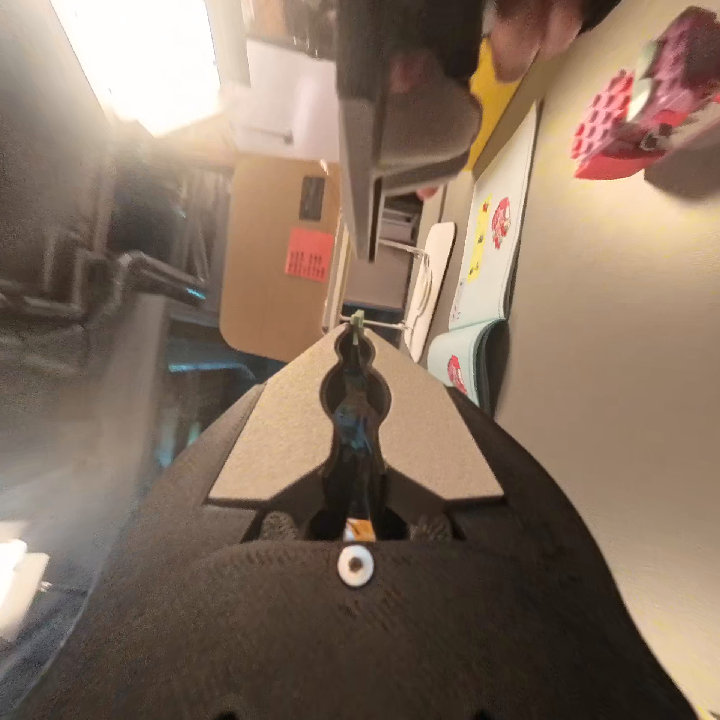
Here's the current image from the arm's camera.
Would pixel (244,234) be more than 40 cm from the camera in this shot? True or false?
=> true
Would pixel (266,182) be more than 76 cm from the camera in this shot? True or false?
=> false
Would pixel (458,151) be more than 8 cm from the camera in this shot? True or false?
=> true
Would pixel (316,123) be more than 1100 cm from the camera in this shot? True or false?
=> false
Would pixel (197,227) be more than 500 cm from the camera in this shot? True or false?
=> false
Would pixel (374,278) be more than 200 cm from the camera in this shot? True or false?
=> true
